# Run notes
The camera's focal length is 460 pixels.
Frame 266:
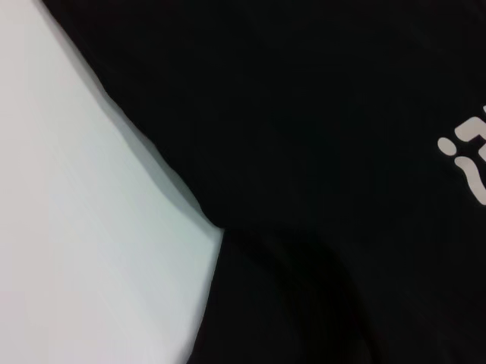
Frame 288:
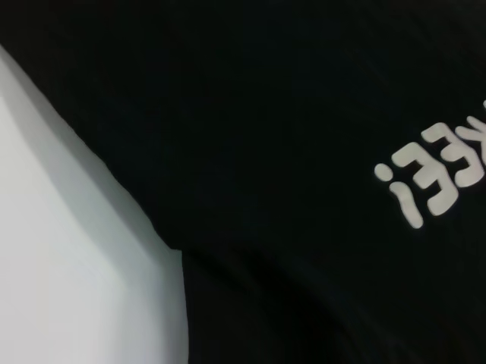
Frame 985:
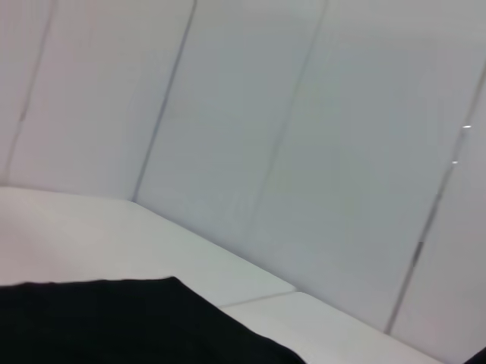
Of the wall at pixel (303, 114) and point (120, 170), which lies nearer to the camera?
wall at pixel (303, 114)
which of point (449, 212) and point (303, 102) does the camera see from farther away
point (303, 102)
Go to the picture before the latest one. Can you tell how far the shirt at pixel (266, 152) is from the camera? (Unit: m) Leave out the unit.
0.301
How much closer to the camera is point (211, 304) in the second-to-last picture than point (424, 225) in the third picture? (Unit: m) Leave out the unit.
0.672
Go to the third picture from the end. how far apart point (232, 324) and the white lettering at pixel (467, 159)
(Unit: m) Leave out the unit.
0.199
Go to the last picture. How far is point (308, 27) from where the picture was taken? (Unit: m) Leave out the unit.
1.136
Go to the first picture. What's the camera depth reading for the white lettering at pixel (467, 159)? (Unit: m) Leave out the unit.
0.309
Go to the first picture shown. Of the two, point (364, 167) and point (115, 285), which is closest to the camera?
point (115, 285)
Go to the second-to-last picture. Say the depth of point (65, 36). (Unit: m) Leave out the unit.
0.287
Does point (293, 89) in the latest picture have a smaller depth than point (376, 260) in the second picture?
no
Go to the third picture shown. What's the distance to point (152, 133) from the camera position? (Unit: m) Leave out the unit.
1.340
